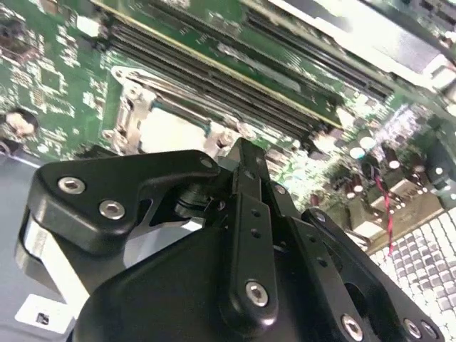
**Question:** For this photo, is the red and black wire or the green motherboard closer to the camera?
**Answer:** green motherboard

